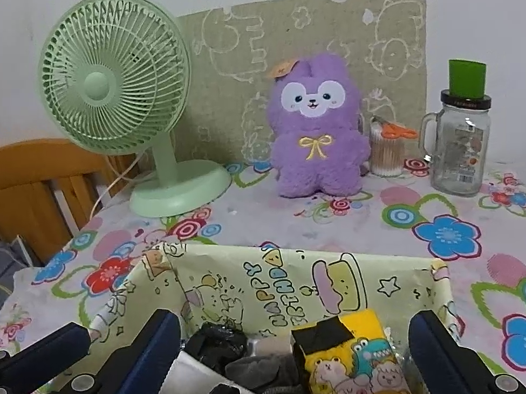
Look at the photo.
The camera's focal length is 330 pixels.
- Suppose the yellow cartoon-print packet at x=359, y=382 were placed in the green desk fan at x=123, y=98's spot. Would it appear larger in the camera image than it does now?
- No.
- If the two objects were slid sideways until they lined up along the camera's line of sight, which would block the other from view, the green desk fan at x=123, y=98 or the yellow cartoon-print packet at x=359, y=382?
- The yellow cartoon-print packet.
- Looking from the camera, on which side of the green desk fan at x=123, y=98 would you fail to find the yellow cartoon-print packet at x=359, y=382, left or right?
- Left.
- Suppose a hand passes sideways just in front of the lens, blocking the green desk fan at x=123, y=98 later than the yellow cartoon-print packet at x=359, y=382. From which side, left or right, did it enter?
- Right.
